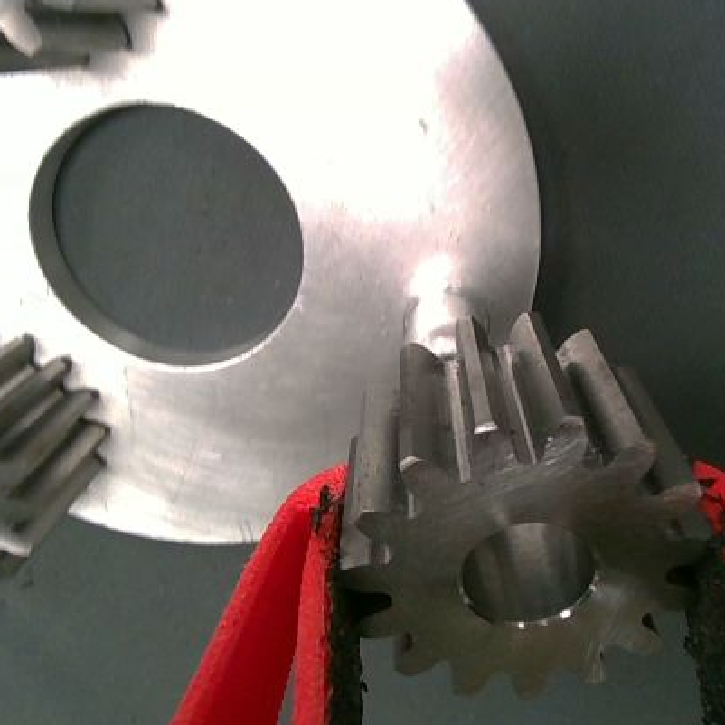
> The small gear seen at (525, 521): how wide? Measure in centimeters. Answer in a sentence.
Edge to edge, the small gear seen at (525, 521) spans 4.0 centimeters.
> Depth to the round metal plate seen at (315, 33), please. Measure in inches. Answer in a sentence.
The round metal plate seen at (315, 33) has a depth from the camera of 4.7 inches.
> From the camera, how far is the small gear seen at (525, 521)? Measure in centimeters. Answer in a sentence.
The z-distance from the camera to the small gear seen at (525, 521) is 7.6 centimeters.
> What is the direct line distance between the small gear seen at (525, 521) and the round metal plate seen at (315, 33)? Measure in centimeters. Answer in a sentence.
The 3D distance between the small gear seen at (525, 521) and the round metal plate seen at (315, 33) comes to 8.8 centimeters.
